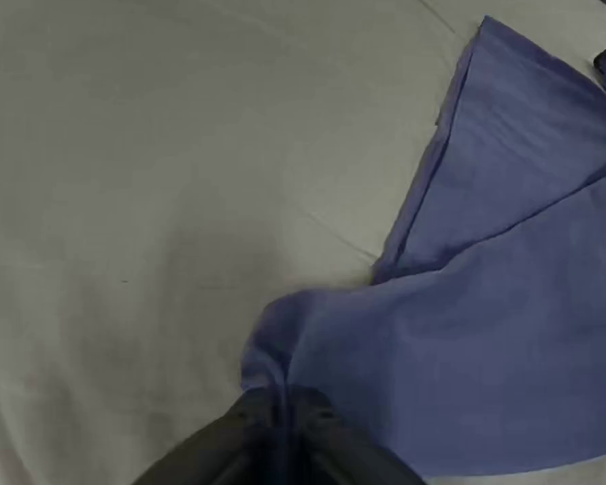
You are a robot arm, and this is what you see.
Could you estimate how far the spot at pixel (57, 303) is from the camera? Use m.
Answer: Approximately 0.130 meters.
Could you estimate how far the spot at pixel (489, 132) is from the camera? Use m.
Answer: Approximately 0.222 meters.
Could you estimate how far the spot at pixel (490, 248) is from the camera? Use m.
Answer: Approximately 0.169 meters.
